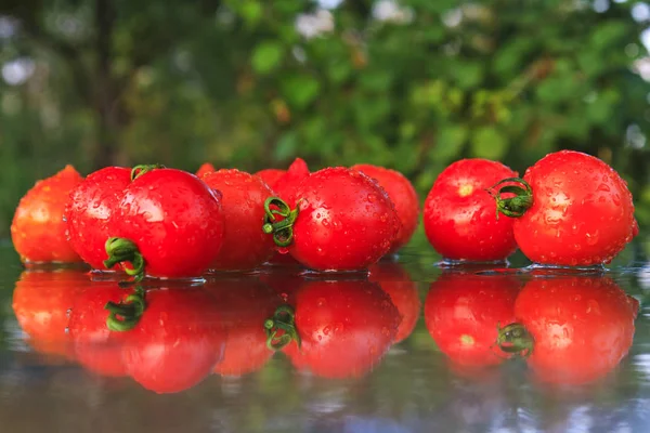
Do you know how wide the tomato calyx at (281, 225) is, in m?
0.017 m
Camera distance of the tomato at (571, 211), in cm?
59.9 cm
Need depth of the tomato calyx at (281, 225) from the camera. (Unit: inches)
23.4 in
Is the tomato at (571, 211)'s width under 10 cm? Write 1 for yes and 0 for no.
1
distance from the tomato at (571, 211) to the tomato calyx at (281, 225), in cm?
14.0 cm
